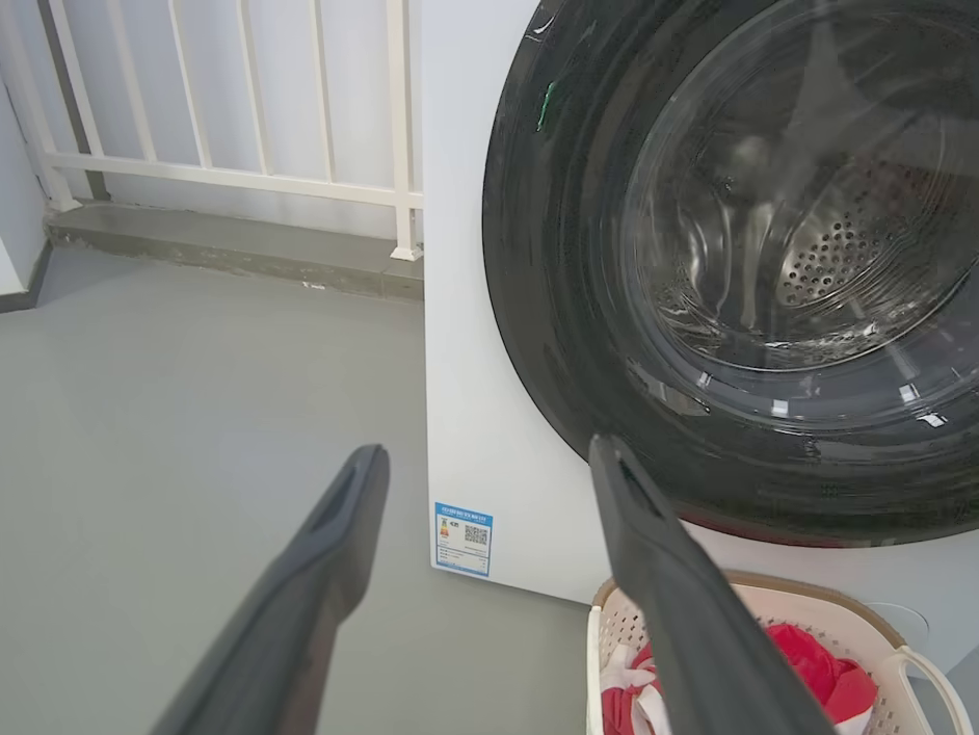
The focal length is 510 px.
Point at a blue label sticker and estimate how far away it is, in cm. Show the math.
Position in the image: (460, 528)
Edges: (436, 537), (491, 542)
Apparent size = √((491 − 436)² + (542 − 537)²) = 55 px
Real size ≈ 6.1 cm
Distance = focal length × real size ÷ apparent size = 510 × 6.1 ÷ 55 = 56.6 cm
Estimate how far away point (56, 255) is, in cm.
125.6
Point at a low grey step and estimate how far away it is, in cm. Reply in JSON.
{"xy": [239, 245], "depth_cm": 116.8}
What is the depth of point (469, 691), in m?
0.482
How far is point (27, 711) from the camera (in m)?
0.432
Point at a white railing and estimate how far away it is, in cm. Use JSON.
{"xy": [396, 195], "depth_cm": 107.8}
